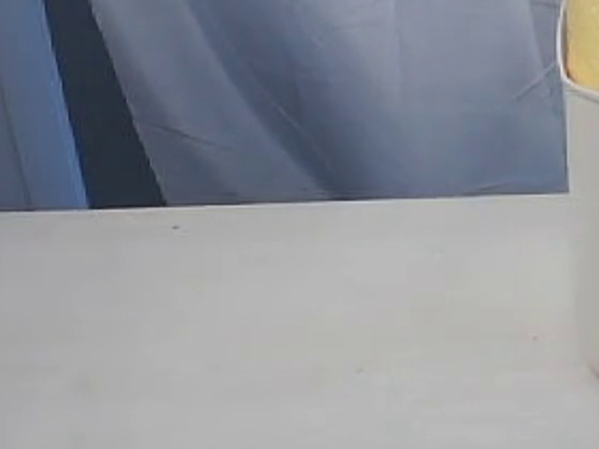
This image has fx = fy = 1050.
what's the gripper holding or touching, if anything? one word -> nothing
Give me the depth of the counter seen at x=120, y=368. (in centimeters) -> 53.6 centimetres.
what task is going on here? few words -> unclear, no action visible
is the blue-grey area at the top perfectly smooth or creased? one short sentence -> It has some visible creases.
